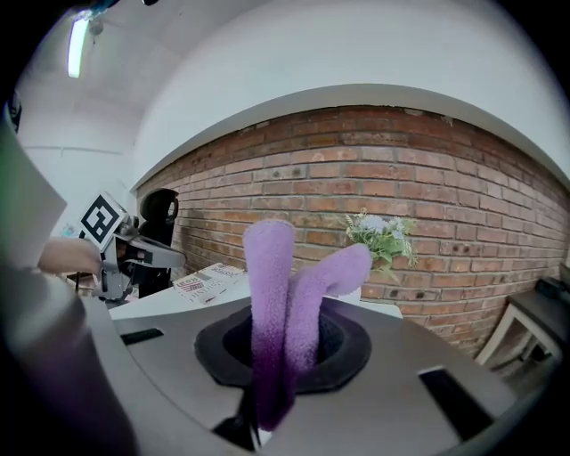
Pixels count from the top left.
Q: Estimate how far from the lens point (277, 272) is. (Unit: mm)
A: Roughly 77 millimetres
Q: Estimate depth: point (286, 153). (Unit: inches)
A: Roughly 19.3 inches
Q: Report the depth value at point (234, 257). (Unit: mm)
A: Roughly 641 millimetres
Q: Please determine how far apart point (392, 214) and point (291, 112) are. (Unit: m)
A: Roughly 0.504 metres
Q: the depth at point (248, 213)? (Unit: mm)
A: Roughly 582 millimetres
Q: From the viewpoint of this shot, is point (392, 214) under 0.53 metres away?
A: Yes
